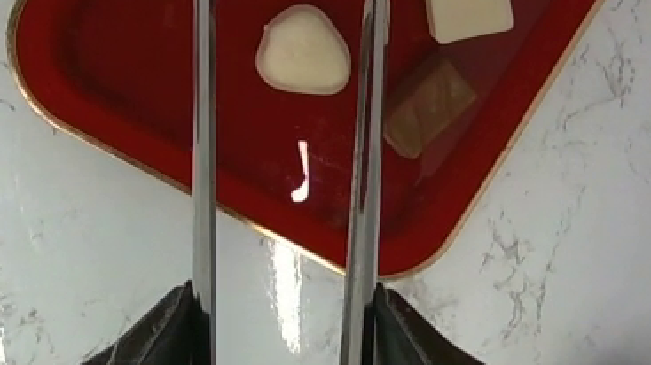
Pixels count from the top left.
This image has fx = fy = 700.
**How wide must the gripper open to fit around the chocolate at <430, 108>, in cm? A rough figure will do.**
About 2 cm

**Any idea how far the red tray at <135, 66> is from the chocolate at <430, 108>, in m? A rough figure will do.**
About 0.10 m

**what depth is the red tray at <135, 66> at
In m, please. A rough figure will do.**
About 0.24 m

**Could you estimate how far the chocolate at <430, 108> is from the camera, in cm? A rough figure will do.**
About 24 cm

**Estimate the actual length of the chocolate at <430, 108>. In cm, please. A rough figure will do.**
About 3 cm

